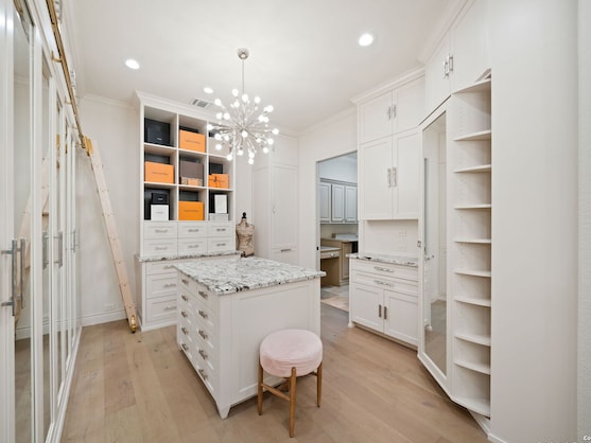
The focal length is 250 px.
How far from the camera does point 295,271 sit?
2115 mm

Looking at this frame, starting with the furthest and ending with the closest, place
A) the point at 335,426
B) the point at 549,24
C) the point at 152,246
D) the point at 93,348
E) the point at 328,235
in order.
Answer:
the point at 328,235
the point at 152,246
the point at 93,348
the point at 335,426
the point at 549,24

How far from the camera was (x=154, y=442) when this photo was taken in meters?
1.47

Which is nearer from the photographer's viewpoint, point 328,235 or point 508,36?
point 508,36

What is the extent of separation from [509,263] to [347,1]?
2.12m

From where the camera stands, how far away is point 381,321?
292 cm

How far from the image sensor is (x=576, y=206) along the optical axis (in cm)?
127

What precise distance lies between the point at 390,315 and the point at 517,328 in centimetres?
147

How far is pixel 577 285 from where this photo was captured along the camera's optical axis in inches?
48.9

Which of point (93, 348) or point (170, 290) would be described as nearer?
point (93, 348)

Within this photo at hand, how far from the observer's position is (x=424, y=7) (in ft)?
6.45

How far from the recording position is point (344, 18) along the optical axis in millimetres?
2037

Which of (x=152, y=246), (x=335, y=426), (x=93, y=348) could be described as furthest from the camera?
(x=152, y=246)

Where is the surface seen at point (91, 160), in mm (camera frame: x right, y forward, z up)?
(-2432, 2879, 725)

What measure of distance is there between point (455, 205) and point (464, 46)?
1.15 metres

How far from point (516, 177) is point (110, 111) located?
4.33 metres

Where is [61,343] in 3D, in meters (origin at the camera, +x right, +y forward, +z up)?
(-1.64, 1.67, -0.85)

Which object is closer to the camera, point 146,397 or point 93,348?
point 146,397

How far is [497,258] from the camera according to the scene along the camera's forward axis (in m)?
1.52

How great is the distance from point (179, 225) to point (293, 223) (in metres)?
1.92

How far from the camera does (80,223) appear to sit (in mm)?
3034

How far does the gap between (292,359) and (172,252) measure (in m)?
2.36

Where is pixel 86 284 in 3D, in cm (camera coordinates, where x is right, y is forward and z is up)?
(-267, 308, -80)
